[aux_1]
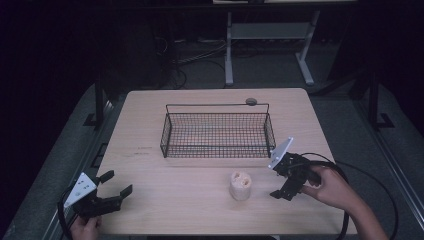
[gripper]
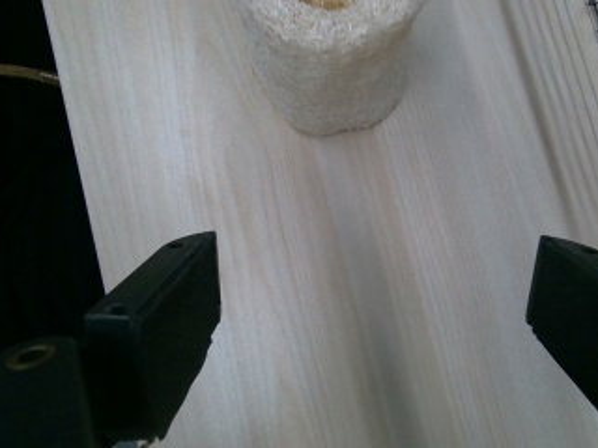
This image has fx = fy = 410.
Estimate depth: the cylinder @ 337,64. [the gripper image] 116 millimetres
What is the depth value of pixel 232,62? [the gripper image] 188 millimetres
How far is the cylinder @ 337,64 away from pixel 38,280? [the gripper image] 270 millimetres
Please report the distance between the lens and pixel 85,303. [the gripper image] 288 millimetres
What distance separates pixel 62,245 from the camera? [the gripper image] 292 millimetres
